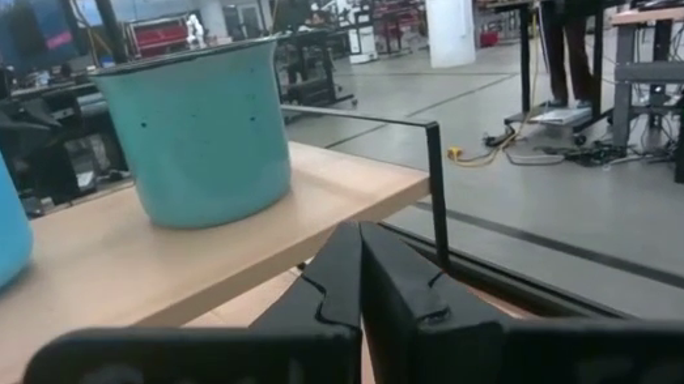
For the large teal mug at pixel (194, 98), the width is 9.2 centimeters.
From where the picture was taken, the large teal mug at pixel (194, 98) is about 21.7 centimeters away.
